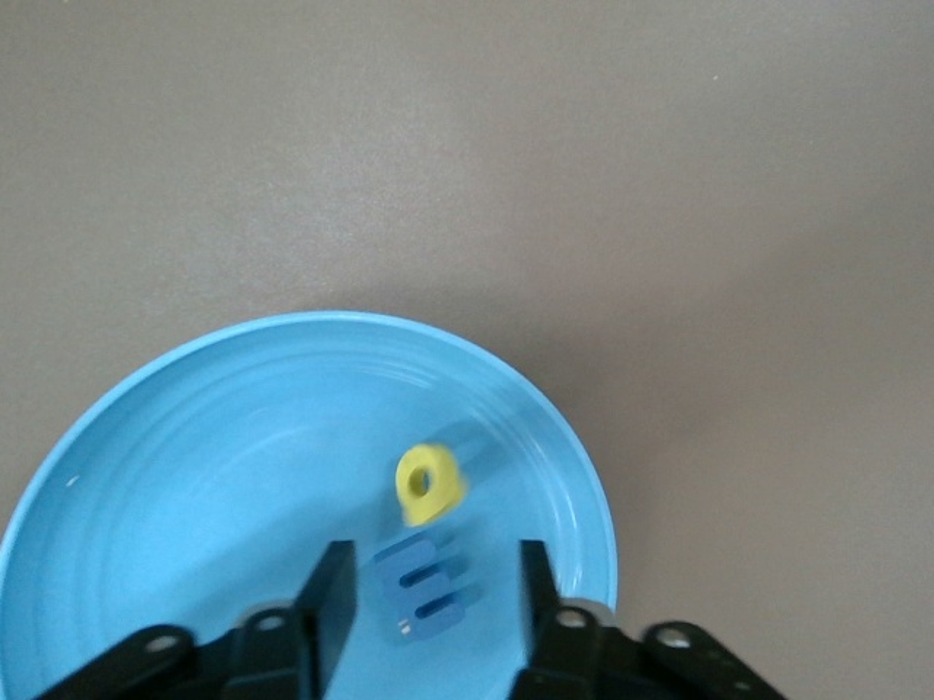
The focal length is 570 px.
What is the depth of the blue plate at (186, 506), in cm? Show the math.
Physical span ~ 18.2 cm
Edges: (19, 506), (606, 506)
Span in the image = 606 - 19 = 587 px
Distance = focal length * physical span / span in the image = 570 * 18.2 / 587 = 17.7 cm
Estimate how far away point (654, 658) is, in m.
0.10
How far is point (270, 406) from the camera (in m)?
0.19
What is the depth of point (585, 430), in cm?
22.5
